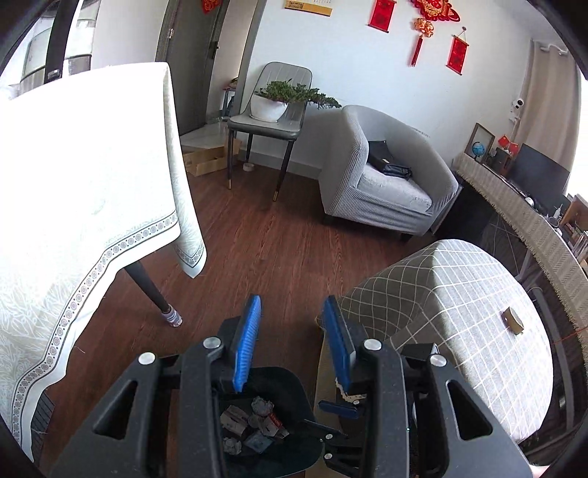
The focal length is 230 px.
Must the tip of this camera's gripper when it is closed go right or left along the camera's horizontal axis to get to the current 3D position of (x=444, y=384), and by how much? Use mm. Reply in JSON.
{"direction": "right", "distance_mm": 51}

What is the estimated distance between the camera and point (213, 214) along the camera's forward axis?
113.0cm

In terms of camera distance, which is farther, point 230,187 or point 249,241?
point 230,187

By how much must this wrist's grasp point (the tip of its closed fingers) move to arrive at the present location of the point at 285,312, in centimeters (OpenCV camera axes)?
(-2.3, 21.8, 67.1)

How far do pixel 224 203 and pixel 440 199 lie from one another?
122.7 cm

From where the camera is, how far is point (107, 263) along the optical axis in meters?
0.241

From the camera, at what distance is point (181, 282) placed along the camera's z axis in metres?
0.783

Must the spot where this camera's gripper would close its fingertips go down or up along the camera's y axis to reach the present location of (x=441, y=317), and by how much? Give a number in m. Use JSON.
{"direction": "down", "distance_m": 0.066}

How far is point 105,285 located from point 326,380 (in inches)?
25.61

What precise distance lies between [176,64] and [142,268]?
2.078 meters

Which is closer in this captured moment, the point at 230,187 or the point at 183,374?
the point at 183,374

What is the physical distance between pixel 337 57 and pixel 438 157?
93.5cm

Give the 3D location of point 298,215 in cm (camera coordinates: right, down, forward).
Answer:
(3.5, -16.0, 128.7)

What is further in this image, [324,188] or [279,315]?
[324,188]

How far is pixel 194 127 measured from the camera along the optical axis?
7.143 feet

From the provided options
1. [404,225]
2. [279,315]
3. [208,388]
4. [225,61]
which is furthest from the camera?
[225,61]

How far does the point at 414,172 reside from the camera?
48.77 inches

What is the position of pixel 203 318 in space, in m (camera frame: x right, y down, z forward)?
(-0.304, 0.255, 0.703)

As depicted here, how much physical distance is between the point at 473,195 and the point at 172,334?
1.984 m

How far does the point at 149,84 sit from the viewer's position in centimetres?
19.0

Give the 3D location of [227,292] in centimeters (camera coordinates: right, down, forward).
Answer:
(-24.0, 18.2, 80.6)

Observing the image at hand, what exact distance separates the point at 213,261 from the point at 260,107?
885 mm

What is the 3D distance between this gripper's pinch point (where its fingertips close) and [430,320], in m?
0.239

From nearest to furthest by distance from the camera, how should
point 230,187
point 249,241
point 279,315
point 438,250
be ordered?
point 438,250
point 279,315
point 249,241
point 230,187

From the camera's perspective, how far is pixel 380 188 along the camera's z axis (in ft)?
3.392

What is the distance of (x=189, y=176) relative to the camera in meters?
1.364

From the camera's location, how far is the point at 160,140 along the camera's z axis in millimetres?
255
